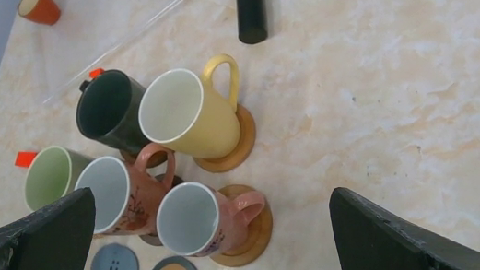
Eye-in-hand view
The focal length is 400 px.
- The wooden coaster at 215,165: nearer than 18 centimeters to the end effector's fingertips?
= no
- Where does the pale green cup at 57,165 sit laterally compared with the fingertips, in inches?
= left: 8.4
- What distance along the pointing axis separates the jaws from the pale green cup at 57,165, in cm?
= 23.3
